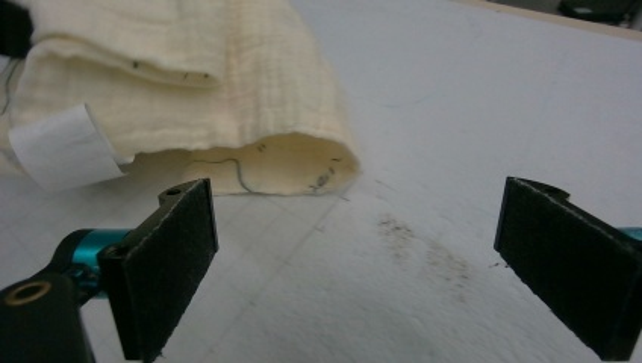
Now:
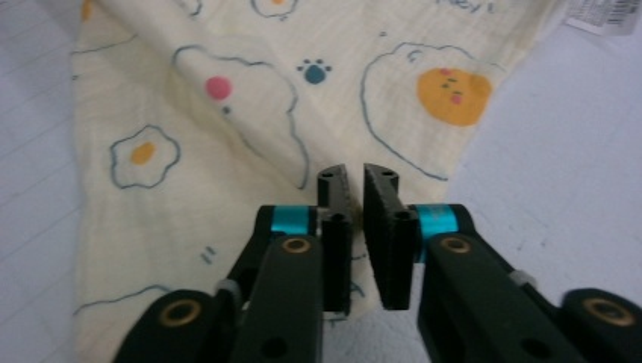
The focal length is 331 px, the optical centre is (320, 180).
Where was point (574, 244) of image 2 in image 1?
hidden
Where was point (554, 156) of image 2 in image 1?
[489, 168]
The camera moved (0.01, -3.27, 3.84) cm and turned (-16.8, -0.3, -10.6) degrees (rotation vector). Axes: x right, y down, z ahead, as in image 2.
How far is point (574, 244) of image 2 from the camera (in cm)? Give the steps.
In image 1: hidden, so can't triangulate
Depth by eye ≈ 12.9 cm
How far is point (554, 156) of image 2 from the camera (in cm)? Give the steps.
In image 1: (489, 168)
Lens distortion: small
Without the rotation = (489, 168) rotated by (16.8, 0.3, 10.6) degrees = (507, 101)
Shift in y = 101 − 156 = -55 px
Pixels from centre = 101 − 180 = -79 px
Depth = (focal length × move down − pixels from centre × move ahead) / shift = (331 × (-3.27) − (-79) × 3.84) / (-55) = (-1082.37 − (-303.36)) / (-55) = -779.01 / (-55) = 14.2 cm
